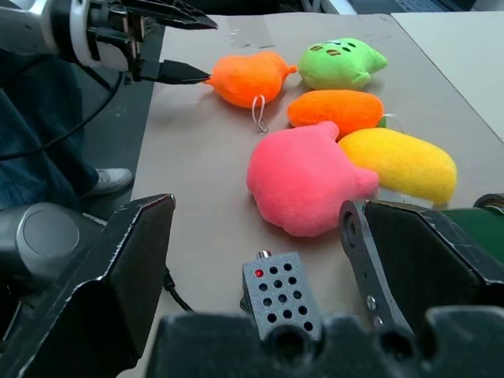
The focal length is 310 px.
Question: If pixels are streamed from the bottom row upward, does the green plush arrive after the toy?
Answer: yes

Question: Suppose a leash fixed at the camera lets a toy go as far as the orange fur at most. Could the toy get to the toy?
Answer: yes

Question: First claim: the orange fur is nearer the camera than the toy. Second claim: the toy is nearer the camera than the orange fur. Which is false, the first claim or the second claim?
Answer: the first claim

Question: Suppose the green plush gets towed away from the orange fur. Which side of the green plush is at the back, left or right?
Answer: left

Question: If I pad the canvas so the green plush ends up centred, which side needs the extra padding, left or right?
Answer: right

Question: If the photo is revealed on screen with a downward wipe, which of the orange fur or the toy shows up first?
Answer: the orange fur

